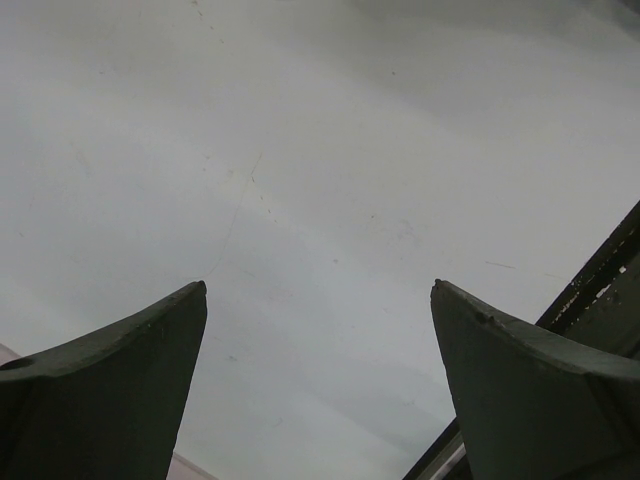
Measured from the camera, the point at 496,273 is 37 centimeters away.
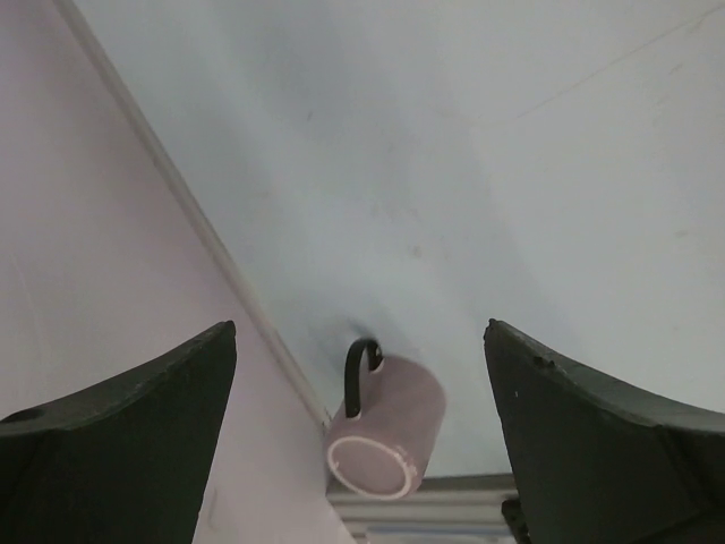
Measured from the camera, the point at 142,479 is 9 centimeters away.
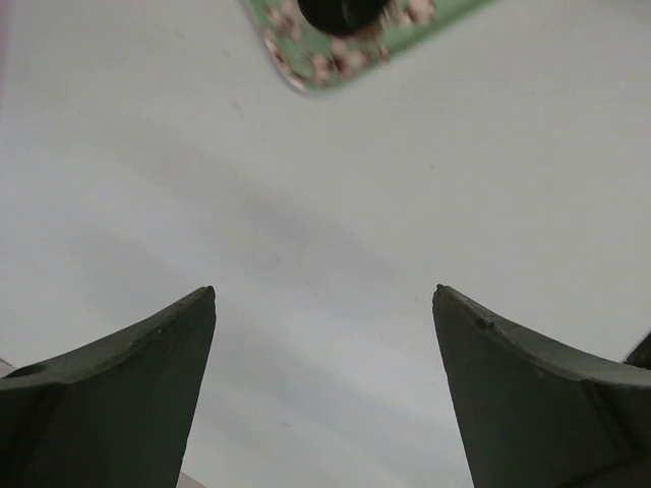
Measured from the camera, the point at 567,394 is 7 centimeters away.
